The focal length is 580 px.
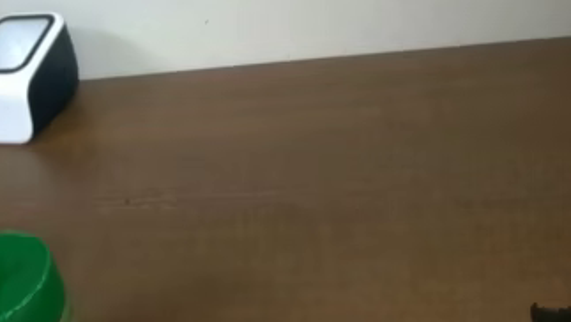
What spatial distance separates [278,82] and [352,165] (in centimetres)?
17.0

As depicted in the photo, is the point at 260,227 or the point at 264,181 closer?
the point at 260,227

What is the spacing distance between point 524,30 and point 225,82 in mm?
314

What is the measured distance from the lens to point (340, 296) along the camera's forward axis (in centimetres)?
33.6

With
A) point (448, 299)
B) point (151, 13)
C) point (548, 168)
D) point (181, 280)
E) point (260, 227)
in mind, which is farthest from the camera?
point (151, 13)

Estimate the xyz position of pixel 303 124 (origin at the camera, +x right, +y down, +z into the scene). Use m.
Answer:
(0.014, -0.032, 0.505)

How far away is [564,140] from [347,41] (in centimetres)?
24.3

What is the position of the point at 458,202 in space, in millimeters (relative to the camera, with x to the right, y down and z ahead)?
(115, 27, 400)

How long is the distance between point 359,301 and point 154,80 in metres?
0.378

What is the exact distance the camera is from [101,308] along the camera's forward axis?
1.112 feet

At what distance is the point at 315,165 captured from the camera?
452 millimetres

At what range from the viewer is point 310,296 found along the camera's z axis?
33.7cm

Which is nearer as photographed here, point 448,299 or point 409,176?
point 448,299

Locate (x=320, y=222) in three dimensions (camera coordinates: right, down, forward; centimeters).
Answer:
(2.2, 4.0, 39.2)

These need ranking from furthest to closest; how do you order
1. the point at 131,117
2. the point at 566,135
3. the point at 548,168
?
the point at 131,117 → the point at 566,135 → the point at 548,168

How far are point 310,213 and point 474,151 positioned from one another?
0.143m

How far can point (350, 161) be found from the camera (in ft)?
1.479

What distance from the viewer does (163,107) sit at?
1.836ft

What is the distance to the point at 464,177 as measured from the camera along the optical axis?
42.5 centimetres

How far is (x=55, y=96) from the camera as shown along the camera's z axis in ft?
1.799

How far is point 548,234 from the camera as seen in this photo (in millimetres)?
369

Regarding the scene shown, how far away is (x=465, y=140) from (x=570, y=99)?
11.4cm
